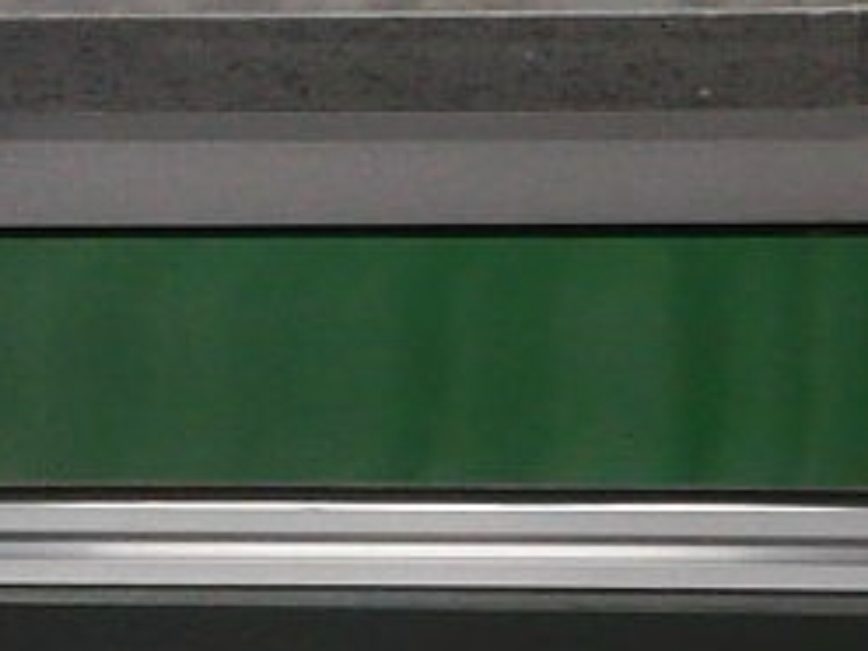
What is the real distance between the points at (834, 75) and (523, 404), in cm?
29.9
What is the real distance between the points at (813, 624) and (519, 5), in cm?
31.1
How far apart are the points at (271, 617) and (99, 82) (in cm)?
30.2
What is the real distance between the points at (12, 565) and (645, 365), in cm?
15.1
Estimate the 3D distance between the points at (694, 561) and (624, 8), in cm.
33.6
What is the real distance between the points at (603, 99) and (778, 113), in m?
0.069
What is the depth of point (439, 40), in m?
0.653
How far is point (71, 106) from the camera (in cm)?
67.8
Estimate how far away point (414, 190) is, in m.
0.696
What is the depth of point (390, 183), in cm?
69.4
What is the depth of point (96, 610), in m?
0.443
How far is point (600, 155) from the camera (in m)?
0.686
